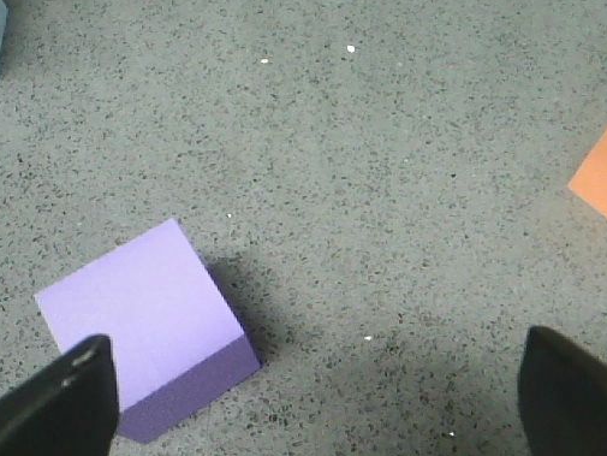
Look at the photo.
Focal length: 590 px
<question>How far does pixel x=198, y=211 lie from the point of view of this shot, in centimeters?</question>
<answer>31.5 centimeters.</answer>
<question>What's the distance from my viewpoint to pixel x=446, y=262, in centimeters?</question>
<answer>29.8 centimeters.</answer>
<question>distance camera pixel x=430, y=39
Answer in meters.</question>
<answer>0.361 meters.</answer>
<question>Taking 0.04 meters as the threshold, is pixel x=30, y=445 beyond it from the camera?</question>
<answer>Yes.</answer>
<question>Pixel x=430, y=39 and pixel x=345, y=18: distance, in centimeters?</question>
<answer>5.5 centimeters.</answer>
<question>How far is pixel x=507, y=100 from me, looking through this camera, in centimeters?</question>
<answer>33.9 centimeters.</answer>
